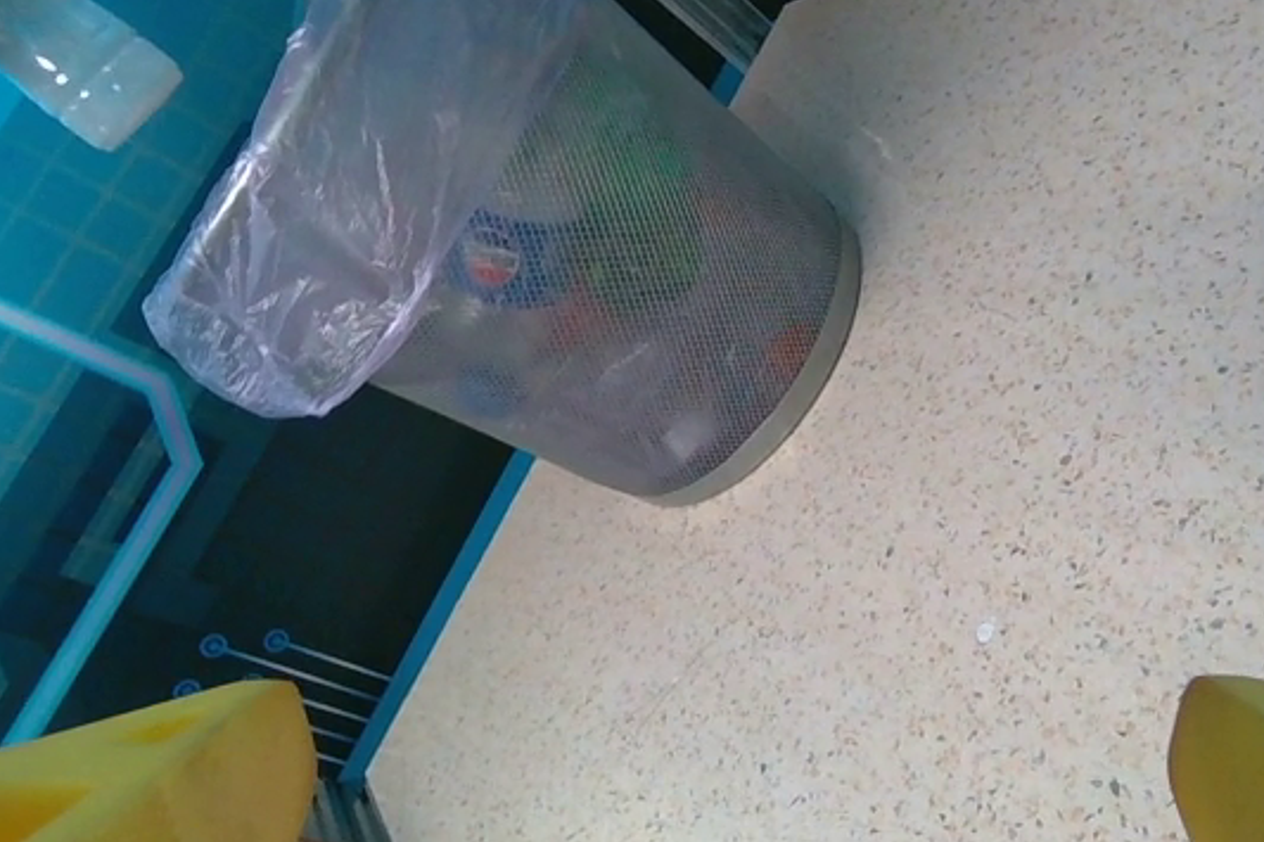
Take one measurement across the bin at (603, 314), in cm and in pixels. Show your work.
Actual span ≈ 28.4 cm
Opposite edges: (277, 76), (825, 380)
Span in the image = √((825 − 277)² + (380 − 76)²) = 627 px
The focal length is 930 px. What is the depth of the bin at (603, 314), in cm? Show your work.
Depth = focal length × actual span / span in the image = 930 × 28.4 / 627 = 42.1 cm
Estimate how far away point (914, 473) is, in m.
0.408
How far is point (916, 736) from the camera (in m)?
0.340
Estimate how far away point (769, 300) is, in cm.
46.3
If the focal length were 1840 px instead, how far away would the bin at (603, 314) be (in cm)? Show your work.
Depth = focal length × actual span / span in the image = 1840 × 28.4 / 627 = 83.3 cm
